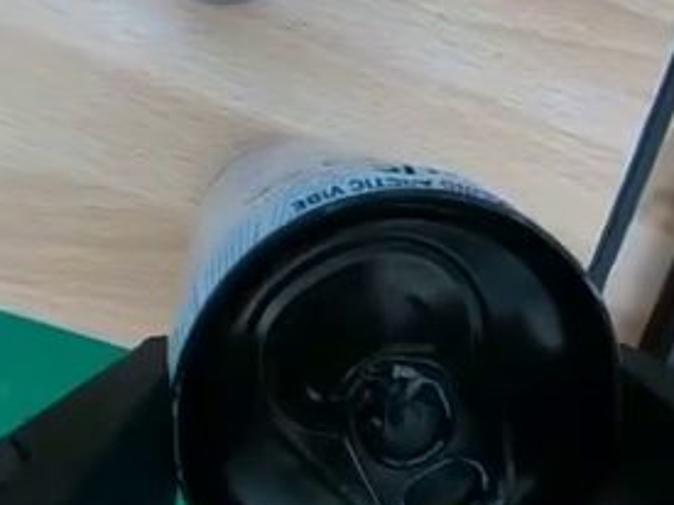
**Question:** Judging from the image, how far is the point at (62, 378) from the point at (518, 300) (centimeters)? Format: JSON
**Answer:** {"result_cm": 22.9}

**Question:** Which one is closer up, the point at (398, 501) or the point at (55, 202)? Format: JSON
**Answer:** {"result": "point at (398, 501)"}

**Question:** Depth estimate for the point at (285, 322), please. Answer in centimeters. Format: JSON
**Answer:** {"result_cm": 9.3}

